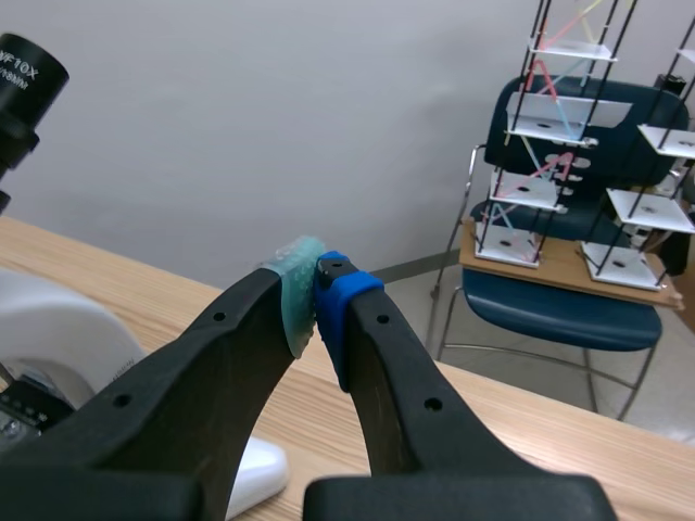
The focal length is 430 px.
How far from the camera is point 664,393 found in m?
1.349

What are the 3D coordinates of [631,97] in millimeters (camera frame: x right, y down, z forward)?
(693, -404, 1050)

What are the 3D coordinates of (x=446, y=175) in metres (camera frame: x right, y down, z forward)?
(0.311, -0.280, 1.431)

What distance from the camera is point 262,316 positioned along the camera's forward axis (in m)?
0.098

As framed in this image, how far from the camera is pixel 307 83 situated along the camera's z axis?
3.458 ft

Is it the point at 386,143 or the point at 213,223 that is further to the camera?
the point at 386,143

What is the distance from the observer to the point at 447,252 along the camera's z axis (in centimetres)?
157.2

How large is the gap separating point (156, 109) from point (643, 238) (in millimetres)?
1265

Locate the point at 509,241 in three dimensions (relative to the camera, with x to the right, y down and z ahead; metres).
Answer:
(0.425, -0.046, 1.162)

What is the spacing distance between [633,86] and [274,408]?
113.7 centimetres

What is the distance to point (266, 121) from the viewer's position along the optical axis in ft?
3.495

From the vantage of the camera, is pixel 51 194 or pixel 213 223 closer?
pixel 51 194

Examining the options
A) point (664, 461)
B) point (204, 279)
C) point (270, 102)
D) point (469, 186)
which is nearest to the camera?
point (664, 461)

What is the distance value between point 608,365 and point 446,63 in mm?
1116

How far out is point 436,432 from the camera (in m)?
0.060

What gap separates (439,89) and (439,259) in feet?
2.369

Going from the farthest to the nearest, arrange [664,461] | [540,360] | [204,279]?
[540,360], [204,279], [664,461]

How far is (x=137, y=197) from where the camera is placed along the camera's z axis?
1.006m

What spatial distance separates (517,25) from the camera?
1185 millimetres

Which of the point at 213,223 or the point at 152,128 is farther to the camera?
the point at 213,223

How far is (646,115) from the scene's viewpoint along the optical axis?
3.481 ft

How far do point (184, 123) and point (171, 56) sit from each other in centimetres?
14.4

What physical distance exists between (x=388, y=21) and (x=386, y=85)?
162mm
